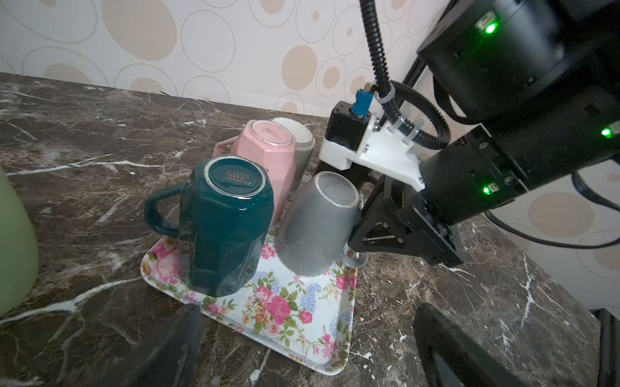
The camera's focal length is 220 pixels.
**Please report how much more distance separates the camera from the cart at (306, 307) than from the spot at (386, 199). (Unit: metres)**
This image doesn't seem to have a cart in it.

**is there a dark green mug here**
Yes

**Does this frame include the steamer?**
No

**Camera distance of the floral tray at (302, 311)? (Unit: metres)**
0.234m

